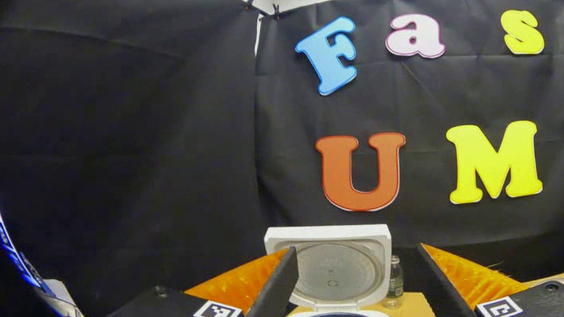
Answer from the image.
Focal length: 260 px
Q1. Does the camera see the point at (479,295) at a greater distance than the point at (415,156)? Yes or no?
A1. no

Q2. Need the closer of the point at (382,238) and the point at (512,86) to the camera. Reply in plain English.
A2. That would be the point at (382,238).

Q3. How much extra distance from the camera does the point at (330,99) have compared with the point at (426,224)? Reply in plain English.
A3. It's 21.9 centimeters deeper.

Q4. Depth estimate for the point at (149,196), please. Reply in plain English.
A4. That's 70.0 centimeters.

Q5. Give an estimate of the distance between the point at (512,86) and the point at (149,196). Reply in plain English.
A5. Estimated: 121.7 centimeters.

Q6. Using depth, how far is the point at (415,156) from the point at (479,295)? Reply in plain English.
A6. ~73.3 centimeters

